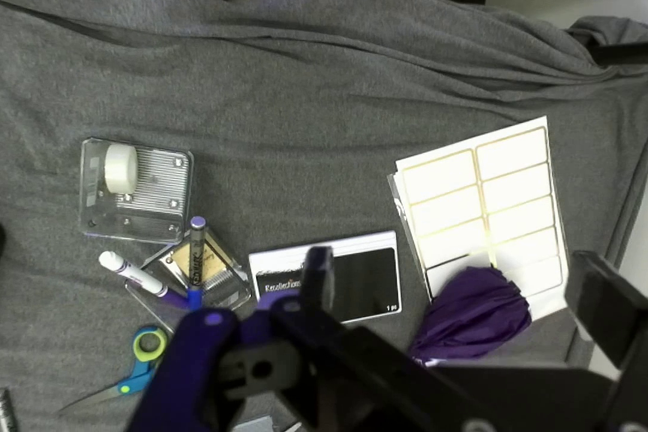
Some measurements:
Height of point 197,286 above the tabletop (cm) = 5.3
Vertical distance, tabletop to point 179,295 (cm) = 5.1
